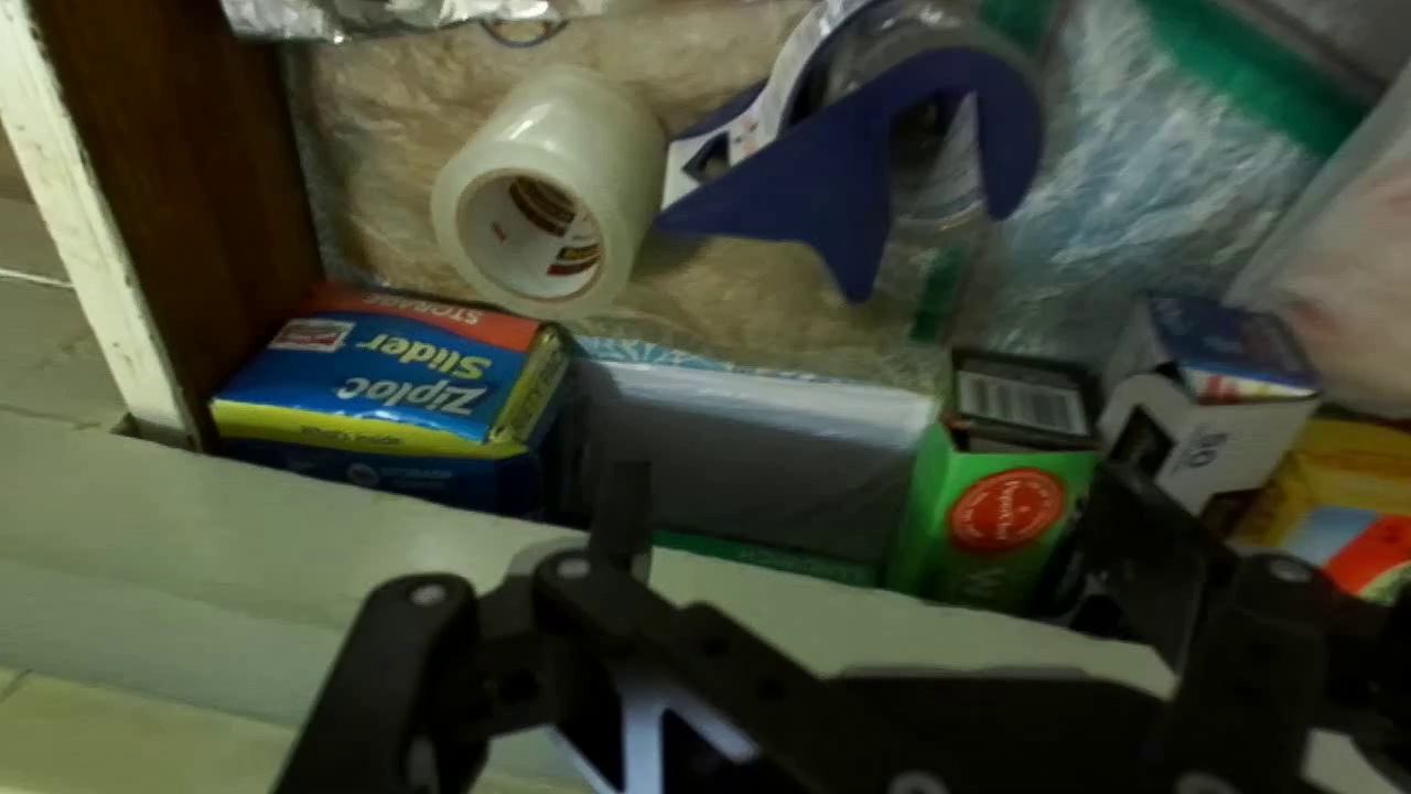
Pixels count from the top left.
(1) If a box is put right beside the tape roll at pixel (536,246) on its left-hand side in the picture, is it horizontally closer to the blue tape dispenser than the tape roll is?
a: yes
b: no
Solution: b: no
(2) Looking at this photo, which side of the tape roll holds the blue tape dispenser, right or left?
a: right
b: left
Solution: a: right
